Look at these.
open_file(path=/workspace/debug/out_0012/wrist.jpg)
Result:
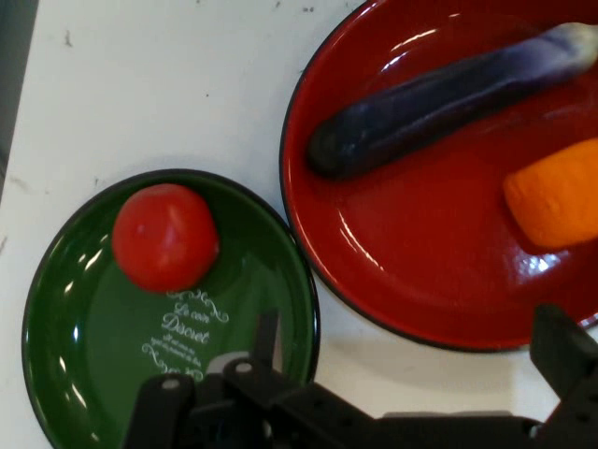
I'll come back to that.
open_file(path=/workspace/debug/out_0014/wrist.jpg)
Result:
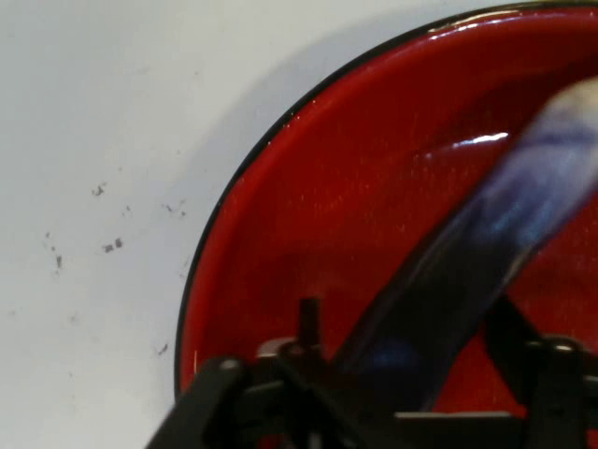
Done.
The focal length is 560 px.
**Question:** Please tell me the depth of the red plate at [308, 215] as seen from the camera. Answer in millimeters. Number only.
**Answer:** 217

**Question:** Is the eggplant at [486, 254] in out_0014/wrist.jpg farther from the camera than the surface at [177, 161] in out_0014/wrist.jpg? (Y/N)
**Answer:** N.

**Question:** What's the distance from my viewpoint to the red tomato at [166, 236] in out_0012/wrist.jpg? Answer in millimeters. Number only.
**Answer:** 366

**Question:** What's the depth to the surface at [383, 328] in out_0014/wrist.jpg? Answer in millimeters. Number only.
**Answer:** 183

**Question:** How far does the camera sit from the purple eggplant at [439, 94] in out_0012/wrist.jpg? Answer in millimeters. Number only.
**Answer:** 350

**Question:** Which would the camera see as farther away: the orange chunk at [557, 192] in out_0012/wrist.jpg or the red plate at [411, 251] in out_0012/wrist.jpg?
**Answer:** red plate

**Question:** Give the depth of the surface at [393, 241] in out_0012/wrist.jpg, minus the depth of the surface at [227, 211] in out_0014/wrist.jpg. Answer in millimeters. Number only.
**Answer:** 188

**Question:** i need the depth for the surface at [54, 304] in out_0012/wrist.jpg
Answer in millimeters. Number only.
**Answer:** 422

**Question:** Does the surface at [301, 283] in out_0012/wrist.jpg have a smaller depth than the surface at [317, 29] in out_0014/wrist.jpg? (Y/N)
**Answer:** N.

